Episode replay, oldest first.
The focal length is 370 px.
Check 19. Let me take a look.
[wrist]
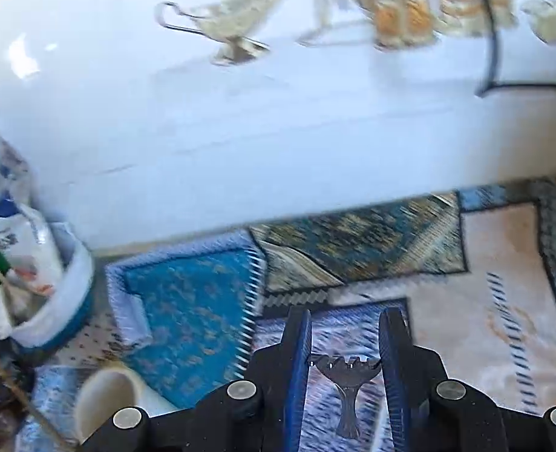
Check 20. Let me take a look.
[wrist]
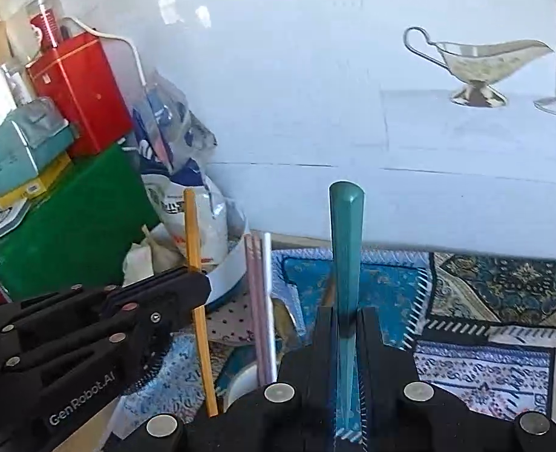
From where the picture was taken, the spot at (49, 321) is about 16 centimetres away.
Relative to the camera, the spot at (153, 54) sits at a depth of 46 centimetres.
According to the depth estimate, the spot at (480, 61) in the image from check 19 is 27 centimetres from the camera.
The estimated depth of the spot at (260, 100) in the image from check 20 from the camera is 43 centimetres.
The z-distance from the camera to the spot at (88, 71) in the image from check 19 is 34 centimetres.
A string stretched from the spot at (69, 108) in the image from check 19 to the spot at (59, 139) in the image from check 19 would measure 5 centimetres.
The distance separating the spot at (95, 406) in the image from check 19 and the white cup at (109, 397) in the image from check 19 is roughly 2 centimetres.
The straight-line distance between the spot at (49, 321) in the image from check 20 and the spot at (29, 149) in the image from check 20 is 41 centimetres.
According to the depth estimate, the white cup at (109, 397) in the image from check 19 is 31 centimetres from the camera.
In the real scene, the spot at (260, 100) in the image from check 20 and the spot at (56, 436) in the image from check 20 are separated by 40 centimetres, point to point.
